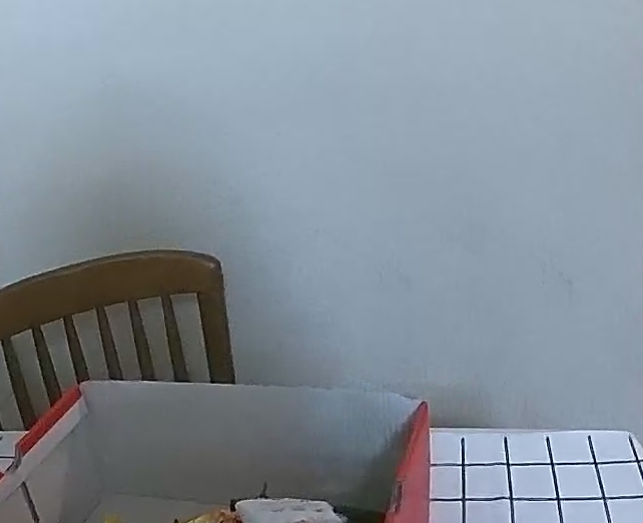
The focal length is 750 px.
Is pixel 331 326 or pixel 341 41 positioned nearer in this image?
pixel 341 41

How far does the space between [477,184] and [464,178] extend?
0.081 ft

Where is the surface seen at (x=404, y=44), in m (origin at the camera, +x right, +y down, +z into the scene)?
(0.142, -0.353, 1.177)

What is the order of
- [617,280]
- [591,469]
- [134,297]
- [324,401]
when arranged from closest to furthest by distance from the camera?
[324,401], [591,469], [134,297], [617,280]

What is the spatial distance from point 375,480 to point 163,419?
0.171m

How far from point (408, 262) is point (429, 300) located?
0.264 ft

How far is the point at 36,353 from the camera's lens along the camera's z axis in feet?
3.717

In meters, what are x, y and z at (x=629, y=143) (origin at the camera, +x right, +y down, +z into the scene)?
(0.532, -0.216, 1.200)

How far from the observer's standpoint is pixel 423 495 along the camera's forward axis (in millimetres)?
492

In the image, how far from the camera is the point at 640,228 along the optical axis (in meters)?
1.250

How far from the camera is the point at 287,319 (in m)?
1.359

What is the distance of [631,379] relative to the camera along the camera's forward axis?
1349 millimetres

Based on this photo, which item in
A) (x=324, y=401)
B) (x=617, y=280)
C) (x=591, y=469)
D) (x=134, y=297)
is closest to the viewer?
(x=324, y=401)

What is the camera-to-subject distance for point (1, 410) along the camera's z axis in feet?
3.696

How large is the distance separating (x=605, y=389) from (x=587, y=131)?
19.32 inches

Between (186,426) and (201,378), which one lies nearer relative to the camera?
(186,426)

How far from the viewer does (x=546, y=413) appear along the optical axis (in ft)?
4.549

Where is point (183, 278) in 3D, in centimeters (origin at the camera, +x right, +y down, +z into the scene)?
(-21.7, 2.5, 116.7)

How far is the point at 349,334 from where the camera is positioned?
1361 millimetres

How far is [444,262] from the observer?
1300 mm

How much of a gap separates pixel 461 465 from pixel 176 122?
0.845 m

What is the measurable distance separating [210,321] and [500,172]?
1.791ft
